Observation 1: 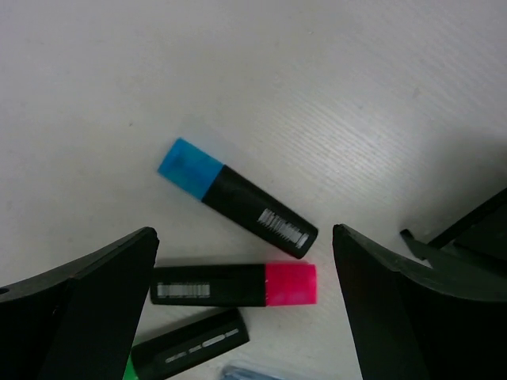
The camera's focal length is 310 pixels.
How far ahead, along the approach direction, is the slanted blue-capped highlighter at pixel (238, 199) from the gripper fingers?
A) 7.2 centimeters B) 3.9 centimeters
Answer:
B
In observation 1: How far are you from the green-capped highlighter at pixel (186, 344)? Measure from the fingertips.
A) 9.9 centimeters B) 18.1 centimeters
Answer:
A
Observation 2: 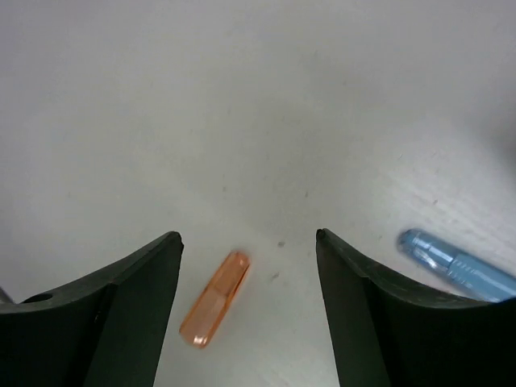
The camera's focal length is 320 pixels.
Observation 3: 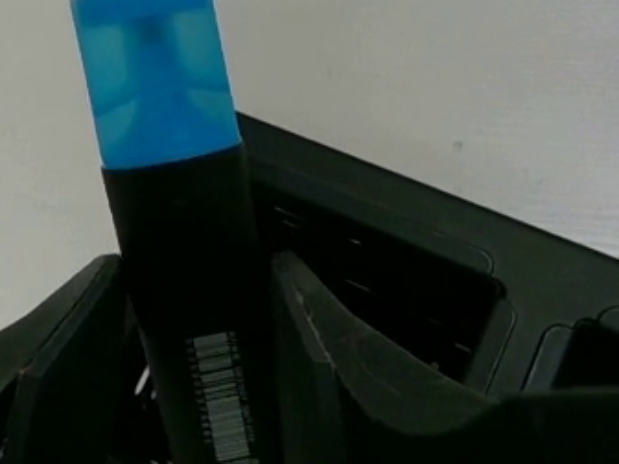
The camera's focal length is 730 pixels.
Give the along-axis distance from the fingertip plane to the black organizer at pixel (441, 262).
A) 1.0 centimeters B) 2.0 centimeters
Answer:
A
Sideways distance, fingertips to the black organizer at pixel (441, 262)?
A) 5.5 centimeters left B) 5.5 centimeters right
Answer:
B
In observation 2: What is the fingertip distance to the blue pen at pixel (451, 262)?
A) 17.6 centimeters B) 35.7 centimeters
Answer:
A
